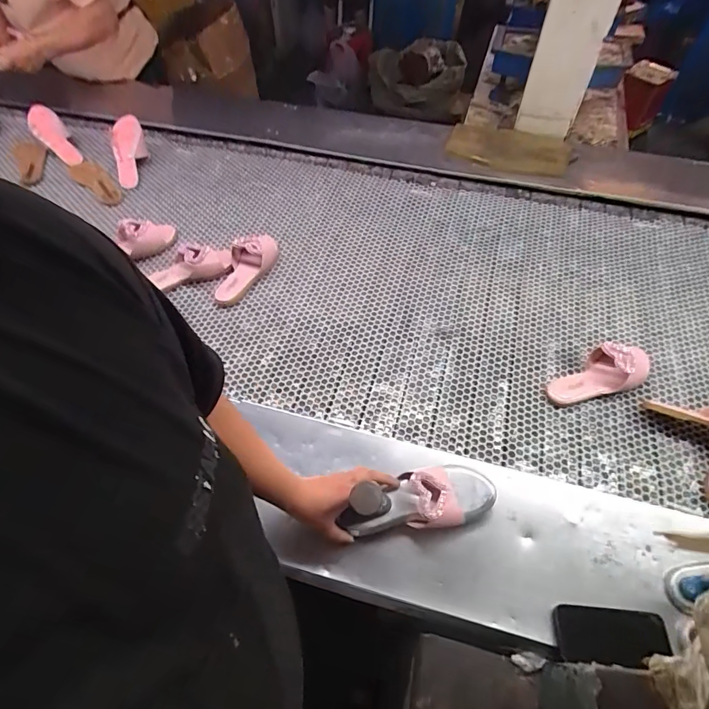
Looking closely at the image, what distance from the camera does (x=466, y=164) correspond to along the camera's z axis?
1.256 metres

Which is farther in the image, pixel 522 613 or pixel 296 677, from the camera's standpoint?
pixel 522 613

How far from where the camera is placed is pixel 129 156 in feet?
4.107

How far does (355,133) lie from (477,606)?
1.316 m

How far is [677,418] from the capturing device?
767 mm

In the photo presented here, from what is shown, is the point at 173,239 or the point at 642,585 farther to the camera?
the point at 173,239

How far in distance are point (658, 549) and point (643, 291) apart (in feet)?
1.984

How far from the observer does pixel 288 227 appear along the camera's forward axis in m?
1.212

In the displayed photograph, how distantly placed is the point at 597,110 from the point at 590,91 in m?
0.065

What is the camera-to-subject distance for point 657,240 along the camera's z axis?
3.543 feet

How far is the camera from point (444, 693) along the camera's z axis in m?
0.584

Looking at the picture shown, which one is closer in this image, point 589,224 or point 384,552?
point 384,552

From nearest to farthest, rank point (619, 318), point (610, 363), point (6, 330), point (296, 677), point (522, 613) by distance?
1. point (6, 330)
2. point (296, 677)
3. point (522, 613)
4. point (610, 363)
5. point (619, 318)

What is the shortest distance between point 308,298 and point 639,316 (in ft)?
2.472

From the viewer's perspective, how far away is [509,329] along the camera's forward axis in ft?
3.111

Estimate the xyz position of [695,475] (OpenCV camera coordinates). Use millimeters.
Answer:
(596, 211, 733)

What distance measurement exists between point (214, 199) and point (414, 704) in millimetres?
1232

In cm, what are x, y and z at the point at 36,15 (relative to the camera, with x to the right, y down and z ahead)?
(-94.3, -100.8, 131.7)

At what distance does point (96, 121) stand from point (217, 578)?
5.528 ft

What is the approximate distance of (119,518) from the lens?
20.2 cm

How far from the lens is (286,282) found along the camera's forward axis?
41.85 inches

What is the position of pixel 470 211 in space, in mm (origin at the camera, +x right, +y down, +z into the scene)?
(325, -398, 1199)

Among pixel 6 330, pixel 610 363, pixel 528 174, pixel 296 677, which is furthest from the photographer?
pixel 528 174
